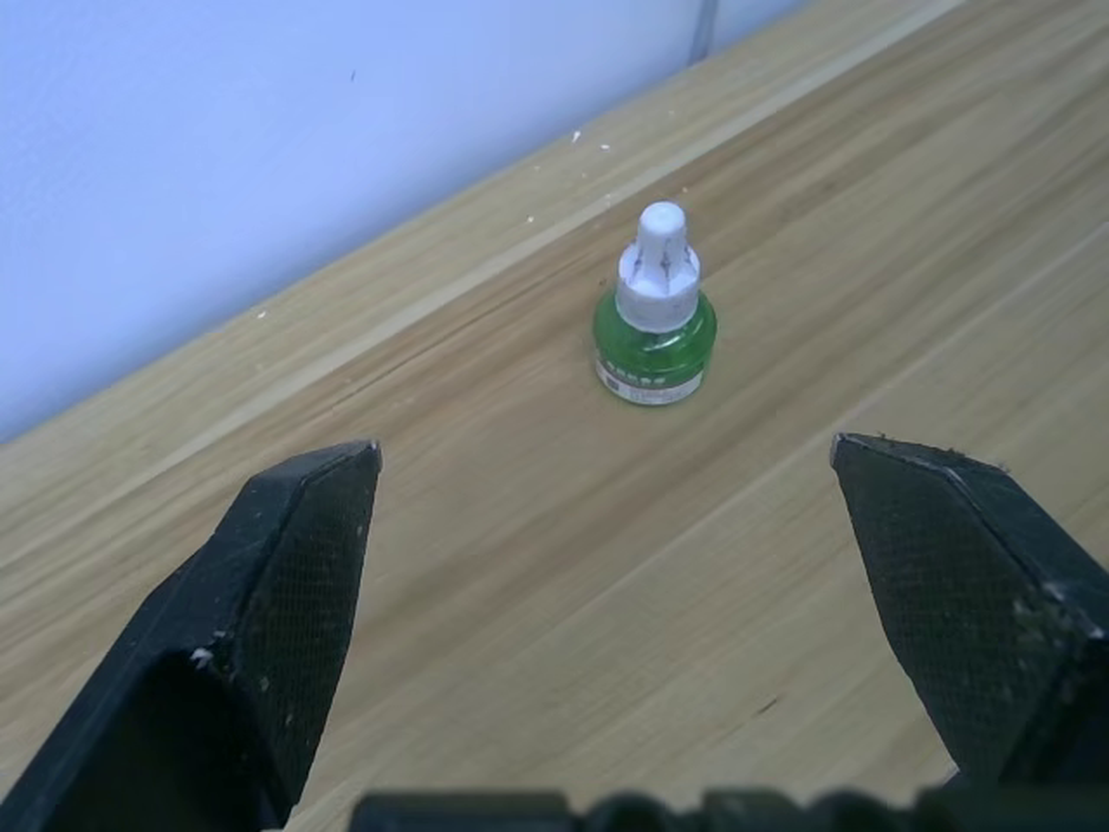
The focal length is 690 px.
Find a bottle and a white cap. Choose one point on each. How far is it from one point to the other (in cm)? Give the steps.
Bottle: at (655, 321), depth: about 22.8 cm
White cap: at (661, 267), depth: about 21.4 cm
Gap in the image plane: about 1.5 cm
Depth gap = 22.8 - 21.4 = 1.4 cm
Straight-line distance = sqrt(gap in the image plane^2 + depth gap^2) = sqrt(1.5^2 + 1.4^2) = 2.1 cm
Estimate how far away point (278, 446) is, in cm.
27.4
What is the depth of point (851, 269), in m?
0.290
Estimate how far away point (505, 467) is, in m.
0.261
